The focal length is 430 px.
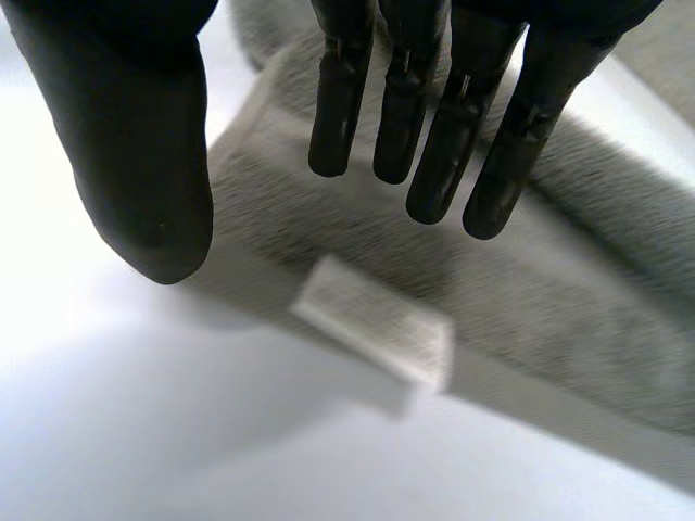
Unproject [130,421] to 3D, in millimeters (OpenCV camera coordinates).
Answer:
(-80, 62, 159)

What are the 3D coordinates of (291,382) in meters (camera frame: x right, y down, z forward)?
(-0.022, 0.053, 0.181)

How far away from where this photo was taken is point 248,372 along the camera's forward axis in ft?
0.585

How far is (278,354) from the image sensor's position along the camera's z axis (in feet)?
0.606

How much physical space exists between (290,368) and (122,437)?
6.7 cm

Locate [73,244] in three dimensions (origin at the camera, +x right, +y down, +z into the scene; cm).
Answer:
(-11.7, -0.5, 18.4)

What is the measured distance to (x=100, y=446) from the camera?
15.3 centimetres

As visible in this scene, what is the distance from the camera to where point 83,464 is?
149 millimetres

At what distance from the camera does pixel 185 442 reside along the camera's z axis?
160 mm

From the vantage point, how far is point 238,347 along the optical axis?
182 millimetres

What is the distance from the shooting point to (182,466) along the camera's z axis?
156 mm

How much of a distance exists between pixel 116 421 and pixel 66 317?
0.155 ft

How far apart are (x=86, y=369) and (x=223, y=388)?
0.171ft

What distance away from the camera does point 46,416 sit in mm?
153

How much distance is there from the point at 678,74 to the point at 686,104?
4.7 centimetres

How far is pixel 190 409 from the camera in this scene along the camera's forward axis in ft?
0.545
